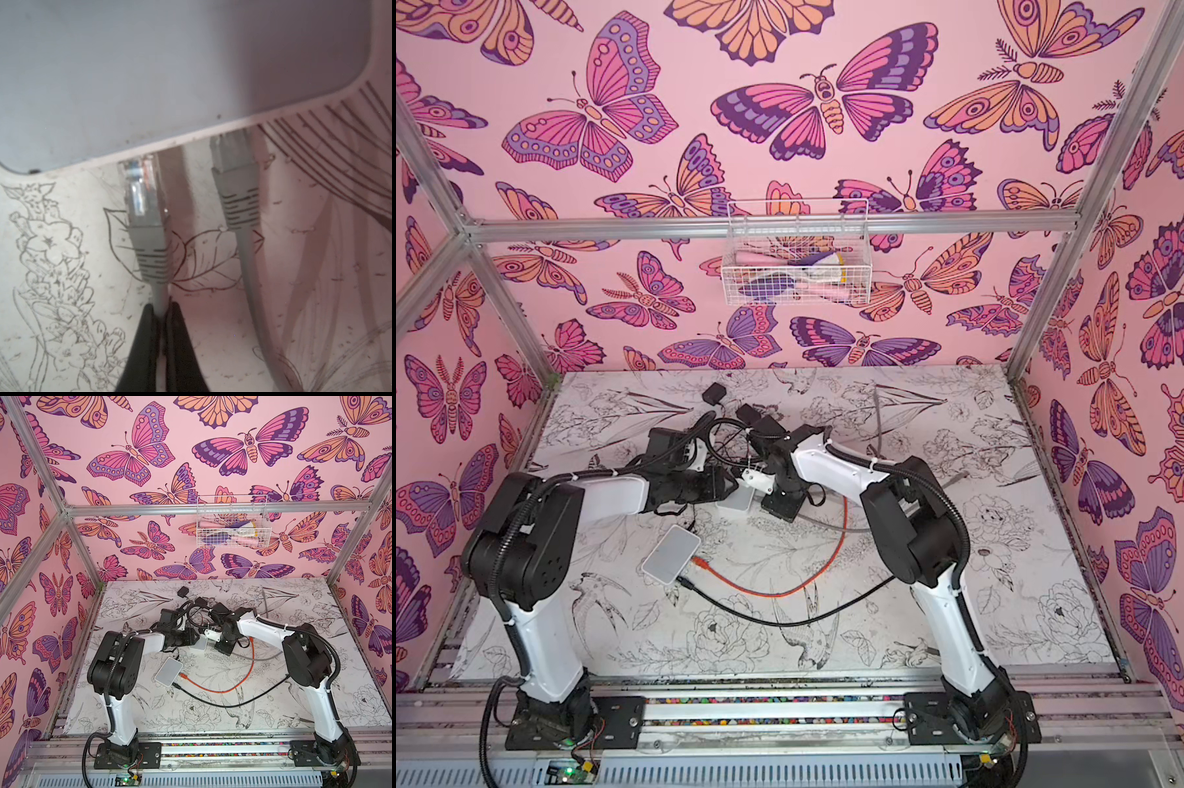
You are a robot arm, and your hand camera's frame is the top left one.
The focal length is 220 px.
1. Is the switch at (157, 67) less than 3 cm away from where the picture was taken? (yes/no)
no
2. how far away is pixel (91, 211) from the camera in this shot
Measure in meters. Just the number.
0.08
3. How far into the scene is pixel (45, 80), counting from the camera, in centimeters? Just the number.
6
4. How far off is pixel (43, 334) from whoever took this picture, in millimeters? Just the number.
91
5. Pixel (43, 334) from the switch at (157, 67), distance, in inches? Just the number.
4
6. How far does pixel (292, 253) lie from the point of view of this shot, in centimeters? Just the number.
10
